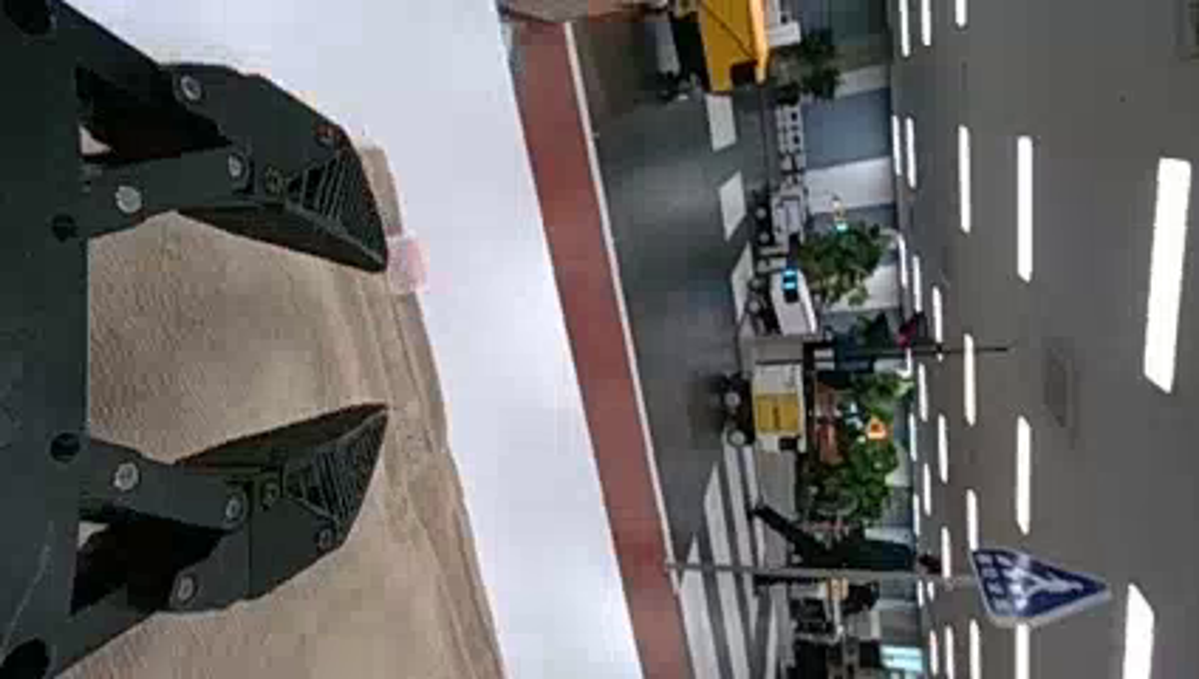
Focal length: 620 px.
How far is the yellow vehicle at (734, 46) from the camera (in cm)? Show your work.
Real span ≈ 61.8 cm
Edge pixels: (677, 46), (767, 46)
Span in the image = 767 - 677 = 90 px
Depth = focal length * real span / span in the image = 620 * 61.8 / 90 = 425.7 cm
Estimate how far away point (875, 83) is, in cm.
1350.6
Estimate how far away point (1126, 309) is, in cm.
371.1
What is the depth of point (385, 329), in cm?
28.1
